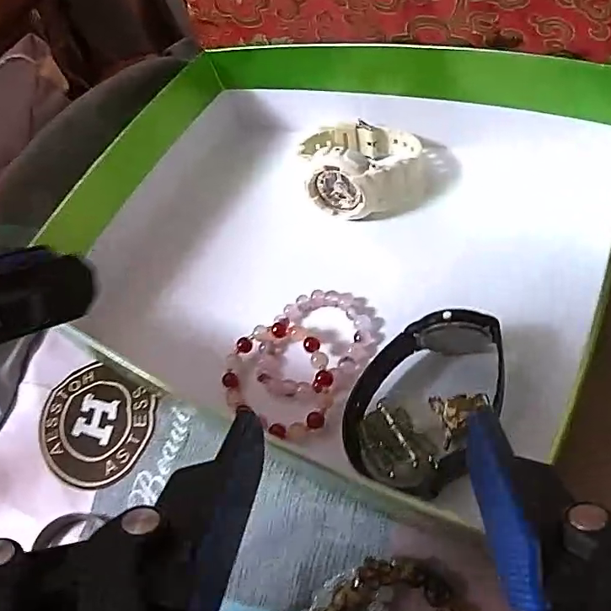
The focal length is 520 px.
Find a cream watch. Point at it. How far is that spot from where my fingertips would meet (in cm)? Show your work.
Where the fingertips would meet: pixel (372, 430), depth ~ 12.9 cm
Cream watch: pixel (366, 168), depth ~ 25.5 cm
Ahead = object depth - fingertip depth = 25.5 - 12.9 = 12.6 cm
Right of the fingertips ~ -0.2 cm
Down from the fingertips ~ -9.6 cm
Straight-line distance = sqrt(ahead**2 + right**2 + down**2) = sqrt(12.6**2 + (-0.2)**2 + (-9.6)**2) = 15.8 cm
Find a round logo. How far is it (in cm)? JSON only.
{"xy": [98, 438], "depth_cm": 24.1}
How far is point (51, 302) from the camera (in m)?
0.13
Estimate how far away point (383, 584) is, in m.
0.17
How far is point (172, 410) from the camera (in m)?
0.24
